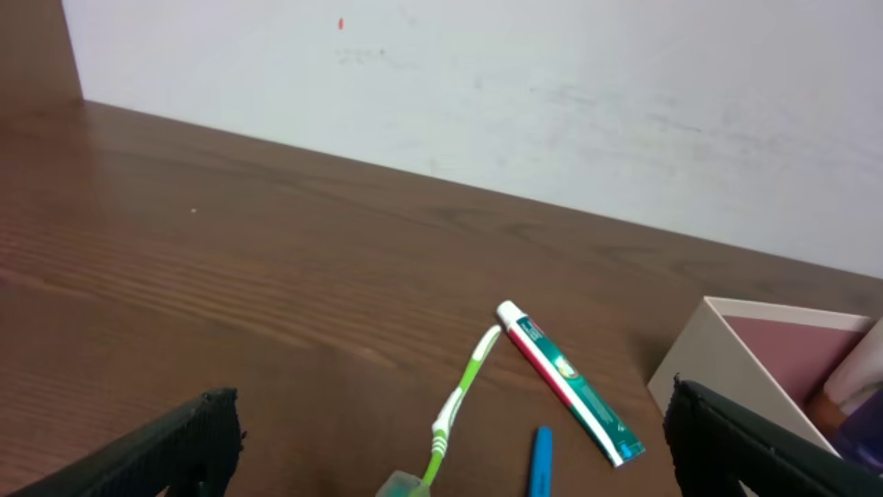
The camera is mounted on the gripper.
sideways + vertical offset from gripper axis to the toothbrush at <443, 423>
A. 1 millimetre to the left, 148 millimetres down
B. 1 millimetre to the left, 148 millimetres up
A. 1 millimetre to the left, 148 millimetres down
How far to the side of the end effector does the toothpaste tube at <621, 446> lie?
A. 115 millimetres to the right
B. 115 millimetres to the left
A. 115 millimetres to the right
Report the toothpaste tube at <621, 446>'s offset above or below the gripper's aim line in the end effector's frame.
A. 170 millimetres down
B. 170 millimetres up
A. 170 millimetres down
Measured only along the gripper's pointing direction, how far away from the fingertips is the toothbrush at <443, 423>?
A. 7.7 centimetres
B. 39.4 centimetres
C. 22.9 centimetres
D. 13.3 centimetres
D. 13.3 centimetres
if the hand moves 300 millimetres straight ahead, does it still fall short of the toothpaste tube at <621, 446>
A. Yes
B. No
B. No
